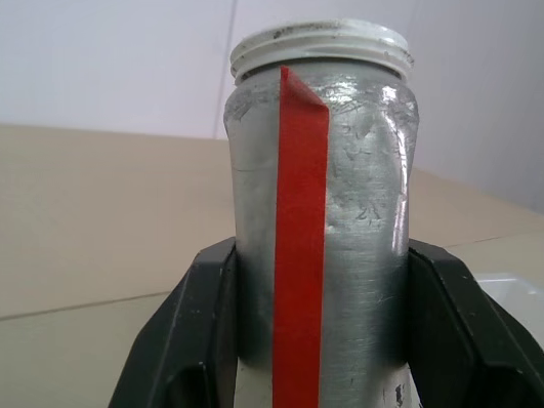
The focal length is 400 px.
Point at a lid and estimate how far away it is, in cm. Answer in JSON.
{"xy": [336, 38], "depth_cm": 7.5}
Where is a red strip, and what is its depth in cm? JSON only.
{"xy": [302, 112], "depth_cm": 7.3}
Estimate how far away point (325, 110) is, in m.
0.07
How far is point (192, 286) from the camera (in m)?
0.07
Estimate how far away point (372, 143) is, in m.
0.08
